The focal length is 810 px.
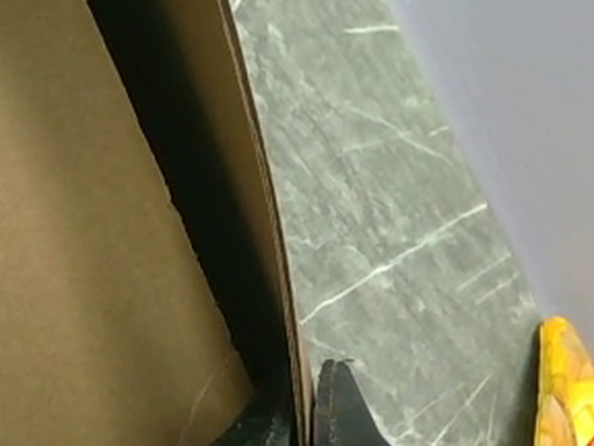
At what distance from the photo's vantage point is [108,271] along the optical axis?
127mm

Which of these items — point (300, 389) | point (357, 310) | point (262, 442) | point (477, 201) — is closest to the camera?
point (262, 442)

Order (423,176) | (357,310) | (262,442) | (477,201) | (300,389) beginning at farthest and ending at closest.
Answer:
(477,201) → (423,176) → (357,310) → (300,389) → (262,442)

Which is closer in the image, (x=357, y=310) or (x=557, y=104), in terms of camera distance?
(x=357, y=310)

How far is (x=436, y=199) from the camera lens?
57.1cm

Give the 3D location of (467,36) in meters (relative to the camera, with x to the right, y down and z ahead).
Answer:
(0.122, -0.133, 0.583)

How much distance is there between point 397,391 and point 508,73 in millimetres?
245

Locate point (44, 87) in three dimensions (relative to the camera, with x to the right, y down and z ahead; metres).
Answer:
(-0.038, -0.020, 0.126)

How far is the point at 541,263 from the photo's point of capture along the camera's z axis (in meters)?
0.644

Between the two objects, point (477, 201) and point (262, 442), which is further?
point (477, 201)

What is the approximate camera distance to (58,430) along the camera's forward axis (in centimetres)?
12.0

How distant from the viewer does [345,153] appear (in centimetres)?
50.7

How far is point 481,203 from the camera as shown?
2.027 ft

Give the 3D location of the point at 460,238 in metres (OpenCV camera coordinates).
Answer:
(0.119, 0.012, 0.584)

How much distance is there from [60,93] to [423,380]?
0.423m

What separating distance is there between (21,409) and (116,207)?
0.110 ft

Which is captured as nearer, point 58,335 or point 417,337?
point 58,335

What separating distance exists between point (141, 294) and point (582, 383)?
54.4 centimetres

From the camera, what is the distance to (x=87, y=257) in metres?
0.125

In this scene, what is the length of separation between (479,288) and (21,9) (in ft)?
1.646

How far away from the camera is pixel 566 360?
59.8 centimetres

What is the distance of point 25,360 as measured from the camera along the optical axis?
11.9 centimetres

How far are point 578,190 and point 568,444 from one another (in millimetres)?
186
